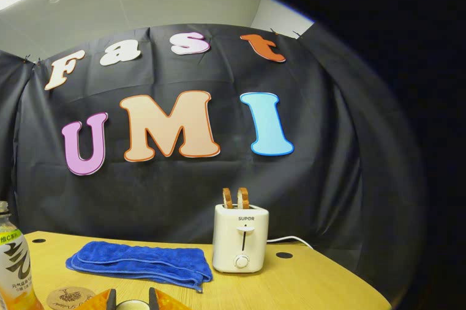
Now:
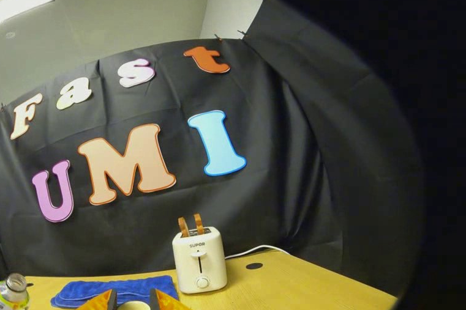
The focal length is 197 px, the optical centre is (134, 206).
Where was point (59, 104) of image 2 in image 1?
[102, 61]
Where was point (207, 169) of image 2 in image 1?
[254, 146]
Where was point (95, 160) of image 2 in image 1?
[137, 116]
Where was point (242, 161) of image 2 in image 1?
[290, 147]
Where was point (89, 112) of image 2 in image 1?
[135, 71]
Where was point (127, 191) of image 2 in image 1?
[167, 152]
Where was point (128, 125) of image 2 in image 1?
[177, 88]
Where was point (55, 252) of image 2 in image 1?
[75, 207]
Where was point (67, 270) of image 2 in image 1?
[85, 227]
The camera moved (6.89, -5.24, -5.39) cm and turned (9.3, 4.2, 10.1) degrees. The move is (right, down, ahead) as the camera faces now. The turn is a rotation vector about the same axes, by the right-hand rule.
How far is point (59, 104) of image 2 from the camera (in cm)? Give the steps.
In image 1: (102, 61)
Lens distortion: too large to triangulate
Depth ≈ 100.5 cm
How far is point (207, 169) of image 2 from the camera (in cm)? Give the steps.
In image 1: (254, 146)
Lens distortion: too large to triangulate
Depth ≈ 73.1 cm
